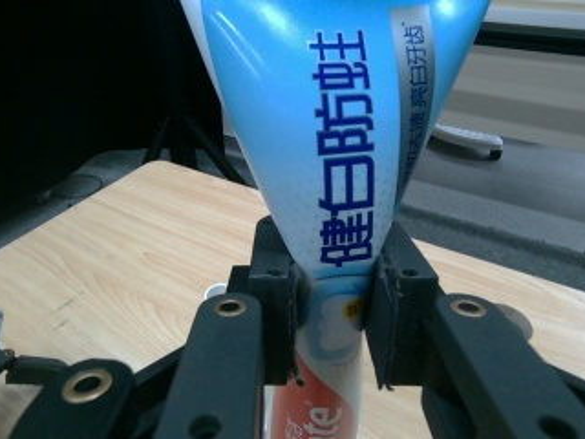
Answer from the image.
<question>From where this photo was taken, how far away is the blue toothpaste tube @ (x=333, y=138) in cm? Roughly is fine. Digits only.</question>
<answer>7</answer>
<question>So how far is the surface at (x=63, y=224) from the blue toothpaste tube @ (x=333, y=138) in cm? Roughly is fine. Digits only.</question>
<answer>55</answer>
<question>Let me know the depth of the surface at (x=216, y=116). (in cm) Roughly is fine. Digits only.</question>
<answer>163</answer>
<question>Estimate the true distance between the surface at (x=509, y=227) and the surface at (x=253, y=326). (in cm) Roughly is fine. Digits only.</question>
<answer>158</answer>
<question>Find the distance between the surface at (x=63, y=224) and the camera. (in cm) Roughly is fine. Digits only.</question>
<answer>52</answer>
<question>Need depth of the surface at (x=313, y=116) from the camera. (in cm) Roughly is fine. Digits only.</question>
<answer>7</answer>
